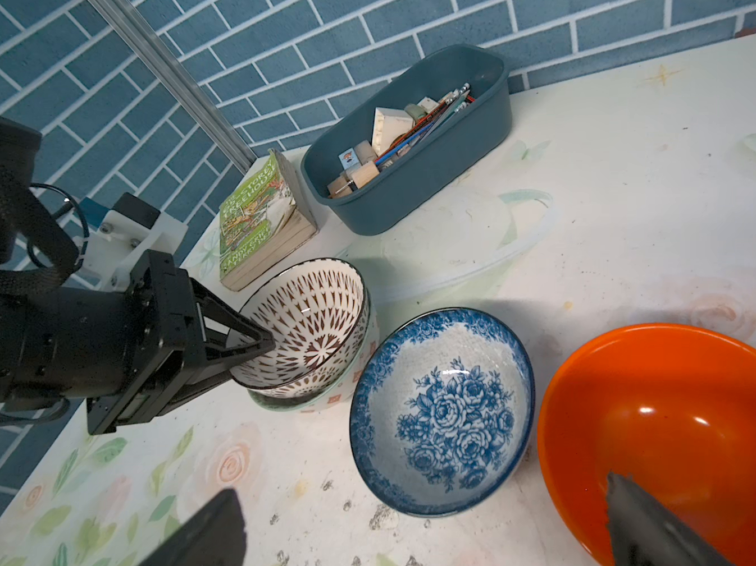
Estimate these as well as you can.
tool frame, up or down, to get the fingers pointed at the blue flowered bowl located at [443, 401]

down

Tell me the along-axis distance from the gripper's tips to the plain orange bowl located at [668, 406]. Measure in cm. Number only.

9.4

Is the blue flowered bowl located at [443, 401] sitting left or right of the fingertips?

right

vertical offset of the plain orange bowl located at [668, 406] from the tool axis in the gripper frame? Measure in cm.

5.8 down

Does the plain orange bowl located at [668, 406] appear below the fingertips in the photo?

no

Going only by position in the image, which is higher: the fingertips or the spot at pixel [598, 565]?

the fingertips

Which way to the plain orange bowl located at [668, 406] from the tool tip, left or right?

right

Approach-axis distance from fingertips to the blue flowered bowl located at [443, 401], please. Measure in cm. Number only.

14.5

